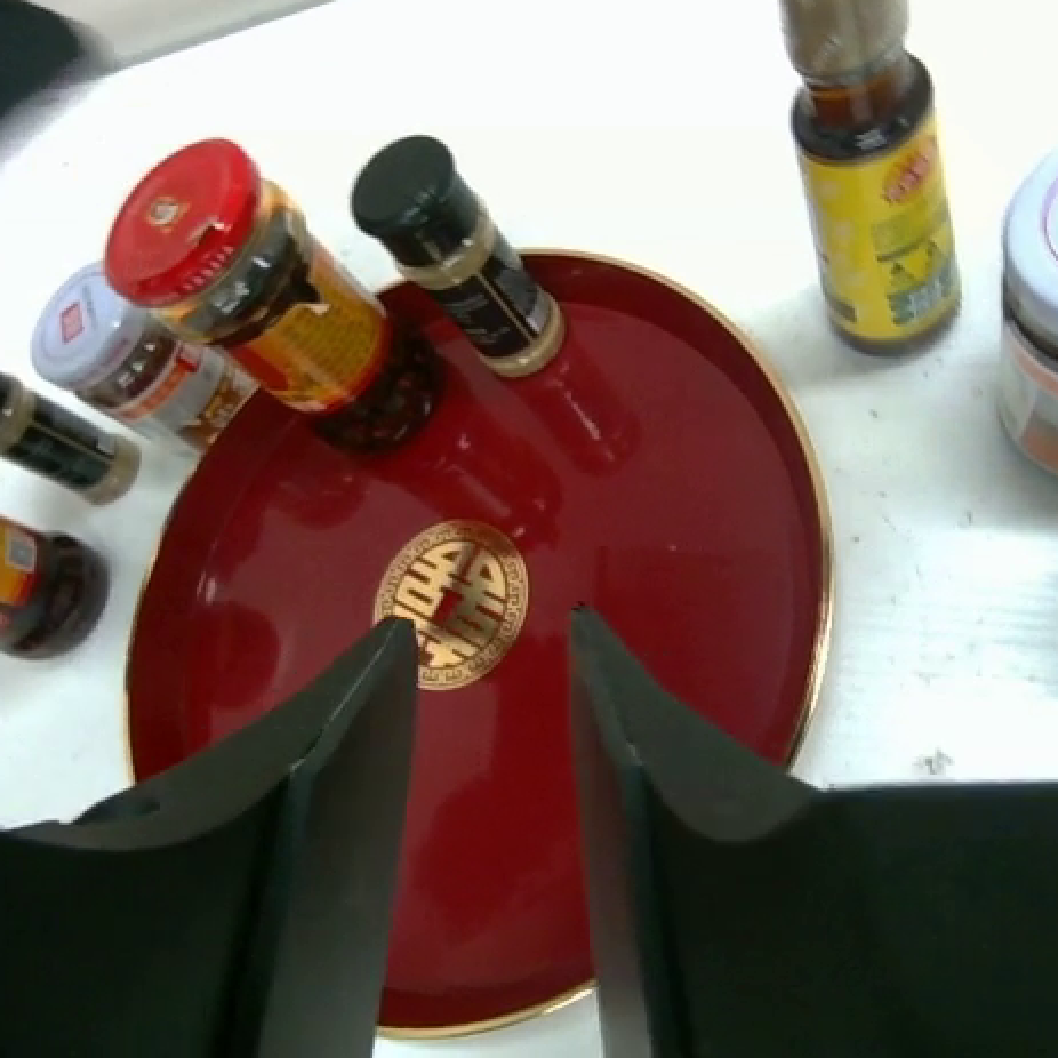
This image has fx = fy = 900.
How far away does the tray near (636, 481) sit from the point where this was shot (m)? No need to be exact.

0.34 m

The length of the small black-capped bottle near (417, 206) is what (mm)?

106 mm

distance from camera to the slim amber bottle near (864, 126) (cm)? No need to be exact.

23 cm

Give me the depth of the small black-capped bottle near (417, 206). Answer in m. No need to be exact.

0.30 m

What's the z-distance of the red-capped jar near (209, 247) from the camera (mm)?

290 mm

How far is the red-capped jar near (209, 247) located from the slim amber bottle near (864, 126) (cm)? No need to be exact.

20 cm

